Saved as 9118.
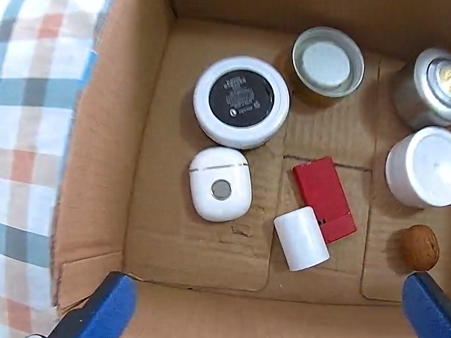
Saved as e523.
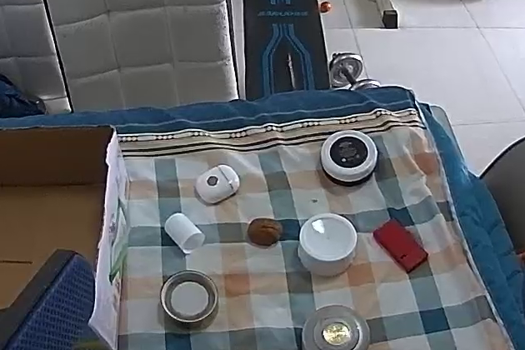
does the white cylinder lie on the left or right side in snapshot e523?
Left.
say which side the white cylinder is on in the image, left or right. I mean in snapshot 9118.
Right.
